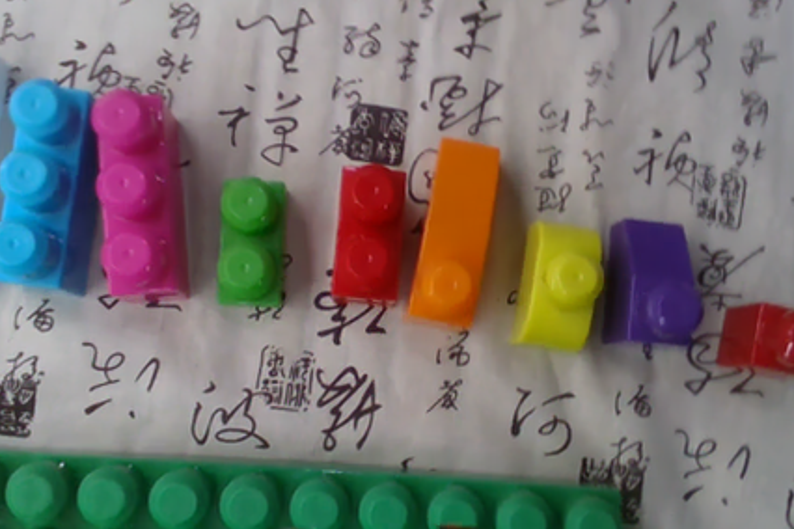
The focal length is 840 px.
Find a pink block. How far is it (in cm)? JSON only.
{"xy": [138, 185], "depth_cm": 37.5}
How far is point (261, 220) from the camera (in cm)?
39.7
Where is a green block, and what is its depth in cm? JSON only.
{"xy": [254, 196], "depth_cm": 39.6}
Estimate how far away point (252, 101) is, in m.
0.440
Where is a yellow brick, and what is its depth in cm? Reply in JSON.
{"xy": [560, 271], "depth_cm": 38.4}
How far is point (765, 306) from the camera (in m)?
0.407
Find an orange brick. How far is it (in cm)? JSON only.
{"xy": [457, 233], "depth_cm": 40.0}
